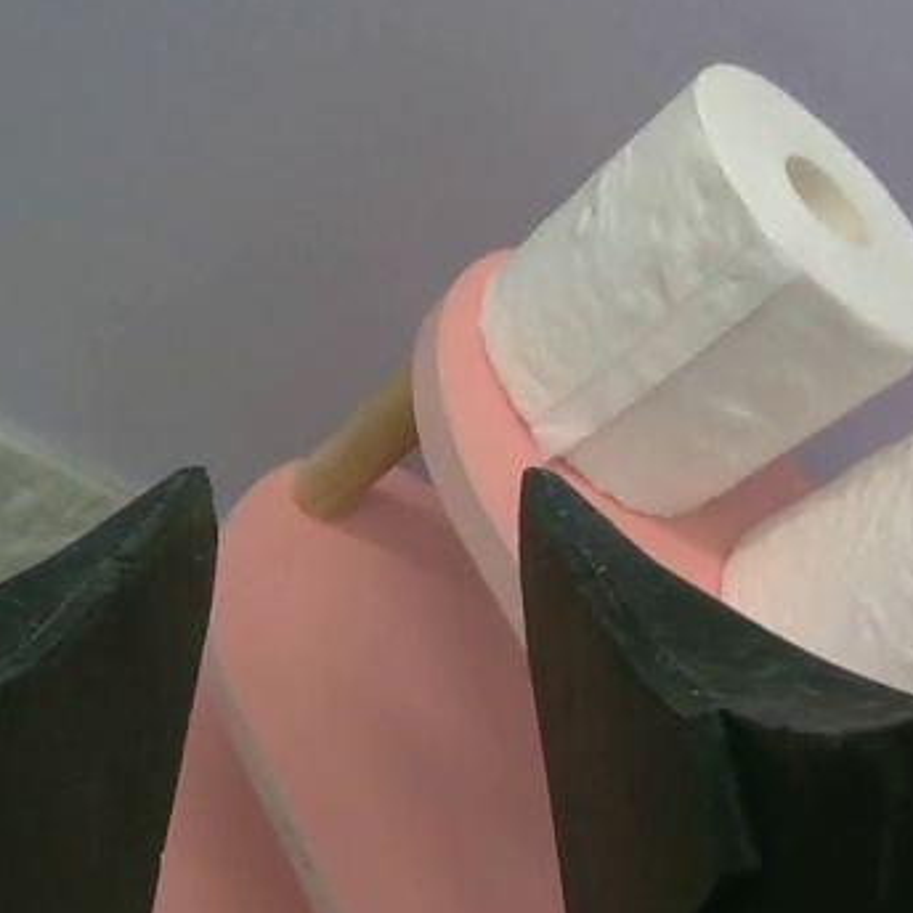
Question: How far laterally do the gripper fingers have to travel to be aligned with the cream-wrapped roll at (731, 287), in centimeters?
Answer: 9.4cm to the right

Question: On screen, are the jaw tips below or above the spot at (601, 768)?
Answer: above

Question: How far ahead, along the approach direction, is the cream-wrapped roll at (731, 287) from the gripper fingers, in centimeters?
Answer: 11.6cm

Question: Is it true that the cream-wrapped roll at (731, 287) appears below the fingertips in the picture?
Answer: no

